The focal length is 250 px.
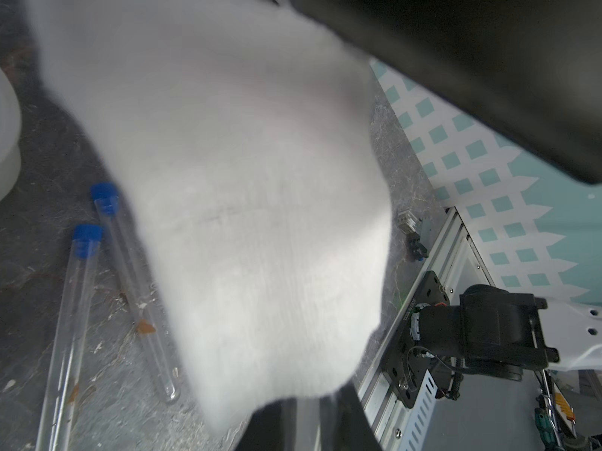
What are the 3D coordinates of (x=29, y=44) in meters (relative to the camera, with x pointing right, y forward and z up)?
(-0.205, 0.191, 0.128)

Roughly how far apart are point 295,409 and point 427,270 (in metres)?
0.440

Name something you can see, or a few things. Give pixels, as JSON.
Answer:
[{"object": "white cloth", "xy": [253, 195]}]

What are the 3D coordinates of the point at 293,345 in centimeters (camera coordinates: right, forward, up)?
(-0.2, 6.5, -2.9)

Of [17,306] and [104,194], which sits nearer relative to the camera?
[17,306]

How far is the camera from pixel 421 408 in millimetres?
346

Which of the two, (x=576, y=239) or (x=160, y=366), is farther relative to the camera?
(x=576, y=239)

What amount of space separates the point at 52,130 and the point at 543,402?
3.058 ft

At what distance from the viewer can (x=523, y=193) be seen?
478 mm

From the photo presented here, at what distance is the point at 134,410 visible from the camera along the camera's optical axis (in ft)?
0.587

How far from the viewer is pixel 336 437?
0.203ft

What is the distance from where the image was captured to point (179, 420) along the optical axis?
192 millimetres

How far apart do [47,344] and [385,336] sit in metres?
0.336

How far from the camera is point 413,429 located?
0.329m

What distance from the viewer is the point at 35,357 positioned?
6.26 inches

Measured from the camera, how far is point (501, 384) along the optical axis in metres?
0.498

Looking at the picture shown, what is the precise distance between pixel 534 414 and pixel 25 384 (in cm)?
84.1

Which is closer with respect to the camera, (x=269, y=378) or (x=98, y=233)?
(x=269, y=378)
